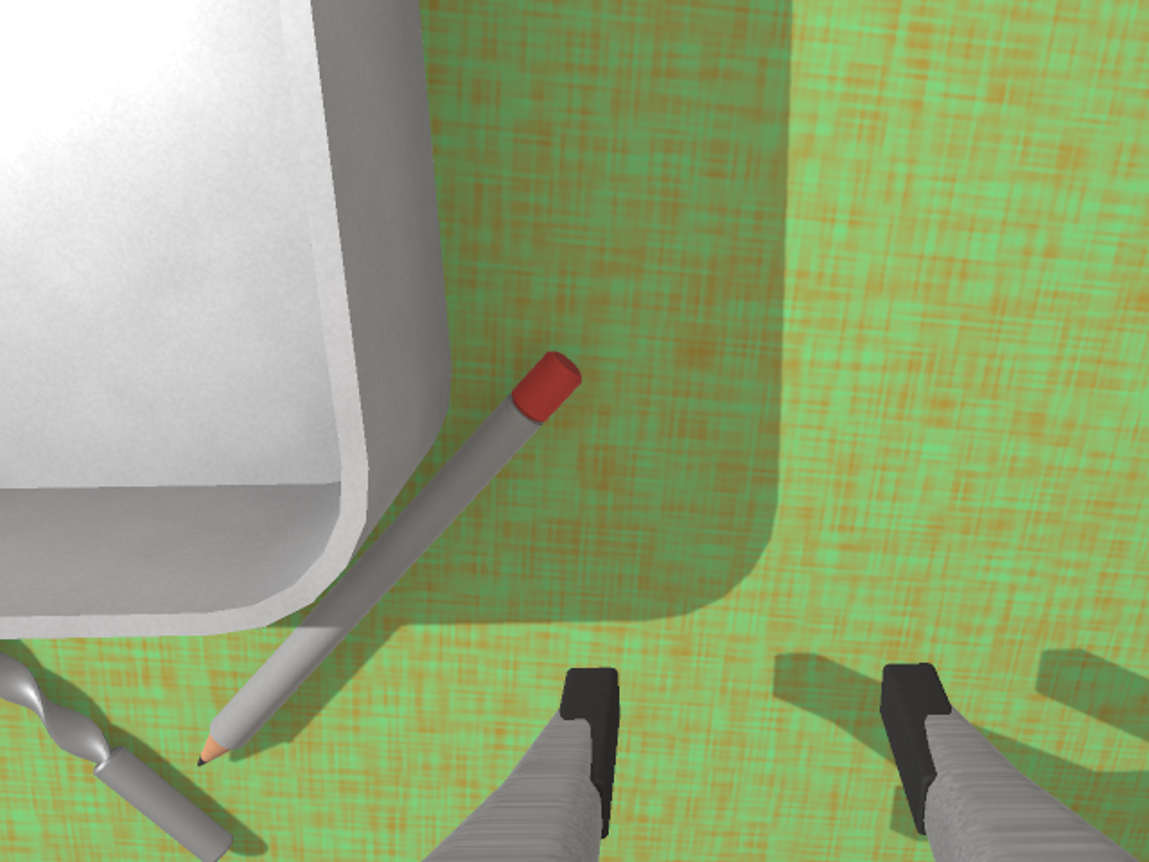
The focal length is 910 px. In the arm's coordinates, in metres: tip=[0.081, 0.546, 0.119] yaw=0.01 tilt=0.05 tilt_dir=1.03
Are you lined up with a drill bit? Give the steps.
Drill bit: at (97, 749)
Where the gripper would land: (734, 595)
Offset right in the picture ≈ -0.134 m
Offset up in the picture ≈ -0.029 m
Picture right, in the arm's axes = (cos(yaw), sin(yaw)) = (cos(0.01), sin(0.01)) = (1.000, 0.010)
Picture up, in the arm's axes = (-sin(yaw), cos(yaw)) = (-0.010, 1.000)
Move = offset right * picture right + offset up * picture up = -0.134 * (1.000, 0.010) + (-0.029) * (-0.010, 1.000) = (-0.134, -0.030) m
New position = tip + move = (0.081, 0.546) + (-0.134, -0.030) = (-0.053, 0.516) m
Distance to move = sqrt((-0.134)^2 + (-0.030)^2) = 0.137 m
Lined up (within 0.02 m)? 0.137 >= 0.02, so no
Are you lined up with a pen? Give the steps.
Pen: at (395, 552)
Where the gripper would land: (734, 595)
Offset right in the picture ≈ -0.066 m
Offset up in the picture ≈ 0.017 m
Picture right, in the arm's axes = (cos(yaw), sin(yaw)) = (cos(0.01), sin(0.01)) = (1.000, 0.010)
Picture up, in the arm's axes = (-sin(yaw), cos(yaw)) = (-0.010, 1.000)
Move = offset right * picture right + offset up * picture up = -0.066 * (1.000, 0.010) + 0.017 * (-0.010, 1.000) = (-0.066, 0.016) m
New position = tip + move = (0.081, 0.546) + (-0.066, 0.016) = (0.015, 0.562) m
Distance to move = sqrt((-0.066)^2 + 0.016^2) = 0.068 m
Lined up (within 0.02 m)? 0.068 >= 0.02, so no
